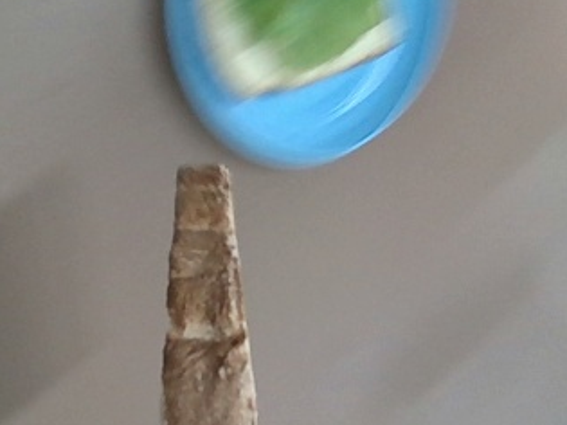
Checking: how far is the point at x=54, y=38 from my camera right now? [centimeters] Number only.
36.9
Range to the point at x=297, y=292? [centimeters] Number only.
52.1
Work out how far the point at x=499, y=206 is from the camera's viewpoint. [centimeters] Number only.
63.8
